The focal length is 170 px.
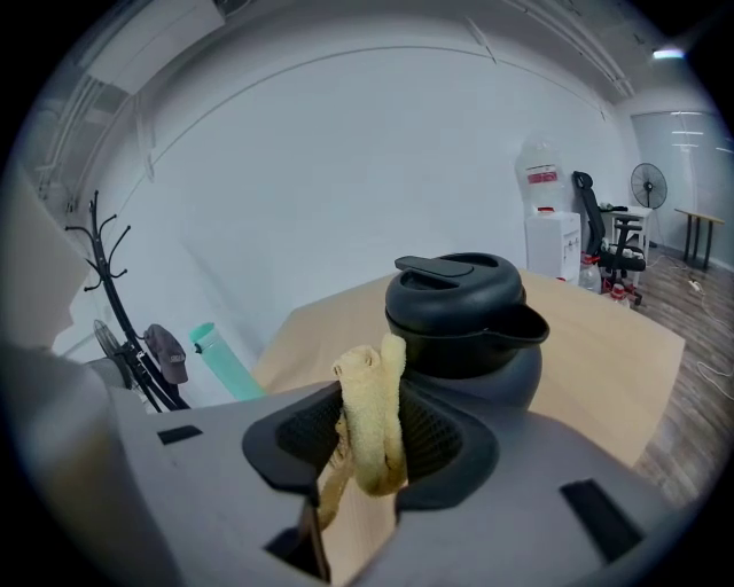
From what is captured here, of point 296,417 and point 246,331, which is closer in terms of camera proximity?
point 296,417

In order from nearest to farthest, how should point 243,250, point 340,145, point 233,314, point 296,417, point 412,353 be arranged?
point 296,417 < point 412,353 < point 340,145 < point 243,250 < point 233,314

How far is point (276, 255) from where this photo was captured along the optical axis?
91.1 cm

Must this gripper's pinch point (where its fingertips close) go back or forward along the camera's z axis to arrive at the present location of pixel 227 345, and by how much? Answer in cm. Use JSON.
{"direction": "forward", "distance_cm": 21.7}

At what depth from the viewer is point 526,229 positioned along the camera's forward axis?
0.954 metres

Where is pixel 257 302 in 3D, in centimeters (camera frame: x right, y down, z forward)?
(-70.9, 4.8, 98.7)

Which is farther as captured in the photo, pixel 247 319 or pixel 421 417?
pixel 247 319

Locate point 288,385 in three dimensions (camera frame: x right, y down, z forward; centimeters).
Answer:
(-20.9, 23.5, 39.4)

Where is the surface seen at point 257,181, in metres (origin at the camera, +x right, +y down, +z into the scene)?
(-0.622, -0.624, 0.767)

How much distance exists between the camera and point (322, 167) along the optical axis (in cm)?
78.5

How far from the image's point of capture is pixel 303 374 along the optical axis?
423 mm

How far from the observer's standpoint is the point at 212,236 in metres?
0.827

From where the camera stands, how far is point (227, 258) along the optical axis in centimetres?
88.1

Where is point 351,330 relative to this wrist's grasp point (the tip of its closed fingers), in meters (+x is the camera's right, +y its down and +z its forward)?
(-0.054, 0.065, 0.452)

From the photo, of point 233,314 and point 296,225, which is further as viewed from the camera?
point 233,314

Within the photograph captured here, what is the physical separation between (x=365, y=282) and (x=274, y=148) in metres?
0.928

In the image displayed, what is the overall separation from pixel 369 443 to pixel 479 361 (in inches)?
3.31

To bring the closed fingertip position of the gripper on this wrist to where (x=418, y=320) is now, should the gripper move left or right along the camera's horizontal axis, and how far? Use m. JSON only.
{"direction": "right", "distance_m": 0.034}

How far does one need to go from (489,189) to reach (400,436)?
1.304 metres

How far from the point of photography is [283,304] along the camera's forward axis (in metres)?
1.007

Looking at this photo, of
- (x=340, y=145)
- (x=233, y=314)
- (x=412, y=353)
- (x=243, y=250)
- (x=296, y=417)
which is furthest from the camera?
(x=233, y=314)

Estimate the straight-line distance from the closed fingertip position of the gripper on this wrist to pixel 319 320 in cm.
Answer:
65.3

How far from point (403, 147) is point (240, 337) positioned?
5.222ft

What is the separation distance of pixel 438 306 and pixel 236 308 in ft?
4.222

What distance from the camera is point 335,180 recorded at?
2.666ft

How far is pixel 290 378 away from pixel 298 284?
25.94 inches

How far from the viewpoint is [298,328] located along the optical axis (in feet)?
2.349
